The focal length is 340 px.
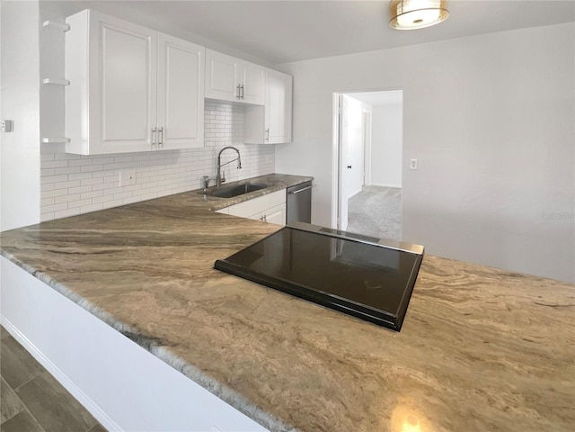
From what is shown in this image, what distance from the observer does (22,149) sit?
226cm

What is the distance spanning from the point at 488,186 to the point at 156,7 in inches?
126

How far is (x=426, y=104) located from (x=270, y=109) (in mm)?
1637

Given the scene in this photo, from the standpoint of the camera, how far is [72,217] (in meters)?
2.29

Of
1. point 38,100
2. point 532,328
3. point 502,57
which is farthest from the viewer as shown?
point 502,57

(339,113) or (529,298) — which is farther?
(339,113)

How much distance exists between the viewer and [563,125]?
2.87 meters

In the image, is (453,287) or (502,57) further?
(502,57)

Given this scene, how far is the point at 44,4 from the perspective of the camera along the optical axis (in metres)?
2.07

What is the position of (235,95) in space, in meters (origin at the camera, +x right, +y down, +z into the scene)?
(-0.50, -1.15, 3.27)

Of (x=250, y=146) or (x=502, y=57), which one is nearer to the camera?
(x=502, y=57)

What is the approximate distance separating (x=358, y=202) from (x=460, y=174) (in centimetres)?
436

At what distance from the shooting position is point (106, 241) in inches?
69.5

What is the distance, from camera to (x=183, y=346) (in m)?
0.90

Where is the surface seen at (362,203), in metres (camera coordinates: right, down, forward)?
(1.65, -0.27, 7.49)

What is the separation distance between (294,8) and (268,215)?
180 centimetres

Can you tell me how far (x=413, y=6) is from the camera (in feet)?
6.19

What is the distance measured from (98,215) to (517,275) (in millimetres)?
2439

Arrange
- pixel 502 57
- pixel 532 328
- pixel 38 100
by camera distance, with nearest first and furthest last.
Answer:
pixel 532 328 < pixel 38 100 < pixel 502 57

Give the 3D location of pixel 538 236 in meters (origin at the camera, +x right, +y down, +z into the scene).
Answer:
(2.26, 0.18, 3.06)

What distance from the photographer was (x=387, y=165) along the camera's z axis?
9.84 metres

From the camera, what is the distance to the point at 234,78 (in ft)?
10.5

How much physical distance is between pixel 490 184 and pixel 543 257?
0.79m
